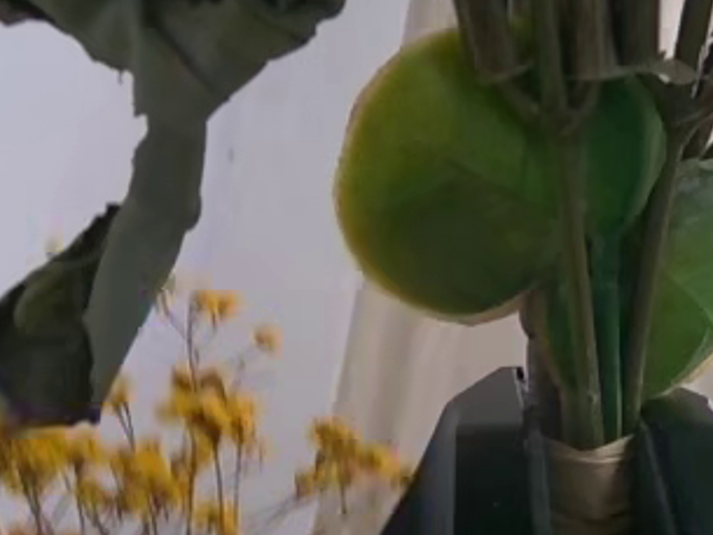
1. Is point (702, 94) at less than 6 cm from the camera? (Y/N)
N.
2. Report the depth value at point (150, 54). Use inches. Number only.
3.5
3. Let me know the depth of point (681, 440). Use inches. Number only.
2.9
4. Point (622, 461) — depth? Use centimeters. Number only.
7.5
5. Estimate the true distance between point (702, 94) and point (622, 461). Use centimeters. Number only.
3.1
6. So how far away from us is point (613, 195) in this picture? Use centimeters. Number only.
7.3
